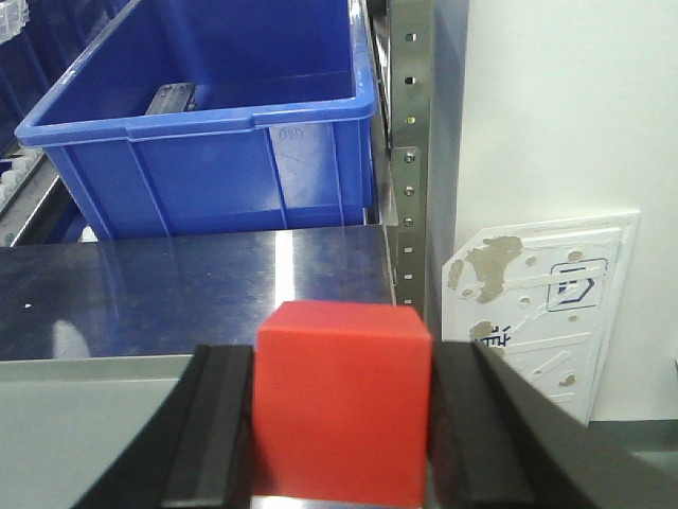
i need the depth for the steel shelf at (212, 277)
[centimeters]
48.9 centimeters from the camera.

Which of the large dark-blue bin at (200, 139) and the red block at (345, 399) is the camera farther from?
That's the large dark-blue bin.

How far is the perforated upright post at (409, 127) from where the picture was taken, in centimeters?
The camera is 58.6 centimeters from the perforated upright post at (409, 127).

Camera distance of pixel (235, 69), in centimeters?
About 91.5 centimeters from the camera.

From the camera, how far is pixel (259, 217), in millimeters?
About 574 millimeters from the camera.

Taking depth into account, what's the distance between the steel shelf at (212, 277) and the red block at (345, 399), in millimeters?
My estimate is 411 millimeters.

